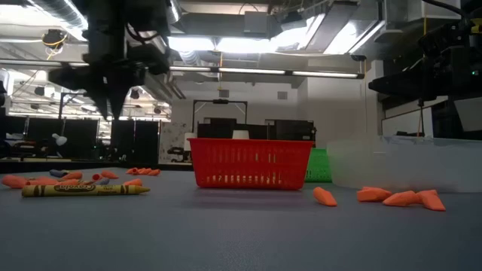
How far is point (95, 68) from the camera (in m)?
0.39
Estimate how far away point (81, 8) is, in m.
0.42
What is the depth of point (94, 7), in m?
0.39
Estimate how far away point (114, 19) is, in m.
0.40
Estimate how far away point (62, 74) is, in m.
0.38
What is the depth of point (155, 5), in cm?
40.8
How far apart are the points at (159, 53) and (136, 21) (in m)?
0.08
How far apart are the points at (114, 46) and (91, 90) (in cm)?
7.9
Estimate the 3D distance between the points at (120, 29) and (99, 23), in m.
0.03
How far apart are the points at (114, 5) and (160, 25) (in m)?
0.08
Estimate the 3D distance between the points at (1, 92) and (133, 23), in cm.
24.5
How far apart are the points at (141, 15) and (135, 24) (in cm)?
1.9
